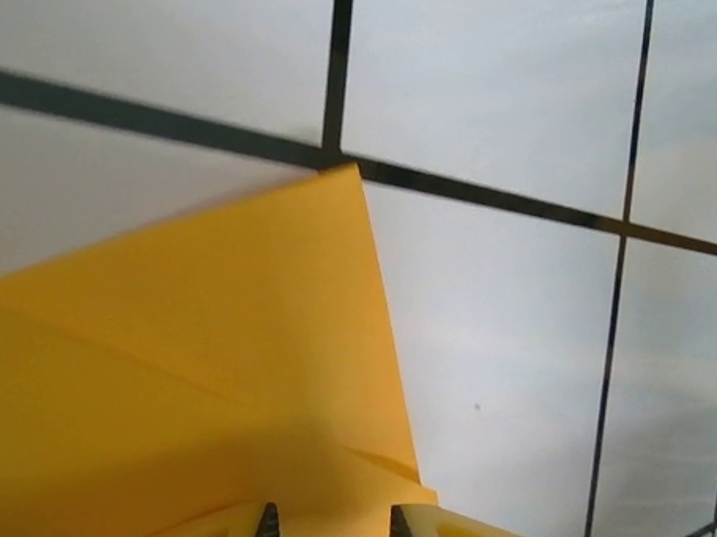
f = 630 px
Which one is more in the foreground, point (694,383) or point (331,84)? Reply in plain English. Measured from the camera, the closer of point (694,383) and point (331,84) is point (331,84).
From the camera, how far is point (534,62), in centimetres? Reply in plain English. Point (534,62) lies at roughly 13.3 cm from the camera.
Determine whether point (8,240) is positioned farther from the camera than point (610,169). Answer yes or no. No.
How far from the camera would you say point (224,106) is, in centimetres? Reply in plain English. The depth of point (224,106) is 8.5 cm.
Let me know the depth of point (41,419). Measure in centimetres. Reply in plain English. Seen from the camera, point (41,419) lies at a depth of 7.1 cm.
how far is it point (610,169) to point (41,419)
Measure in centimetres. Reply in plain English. The 3D distance between point (610,169) and point (41,419) comes to 13.9 cm.
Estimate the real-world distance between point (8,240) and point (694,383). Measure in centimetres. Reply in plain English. Going straight from point (8,240) to point (694,383) covers 20.8 cm.
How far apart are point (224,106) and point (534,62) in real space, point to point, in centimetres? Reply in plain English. The vector from point (224,106) to point (534,62) has a length of 7.5 cm.
